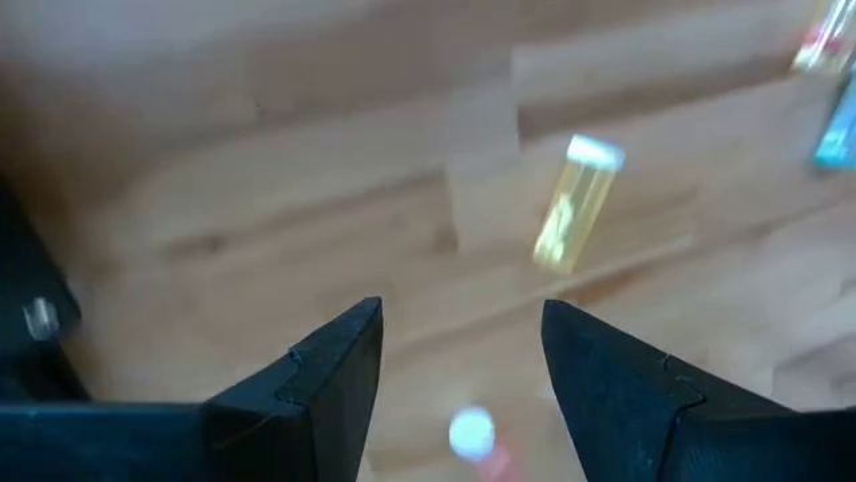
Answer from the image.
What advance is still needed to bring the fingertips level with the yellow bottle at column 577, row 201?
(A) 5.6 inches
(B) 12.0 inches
(A) 5.6 inches
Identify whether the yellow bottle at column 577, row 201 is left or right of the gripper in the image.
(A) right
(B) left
(A) right
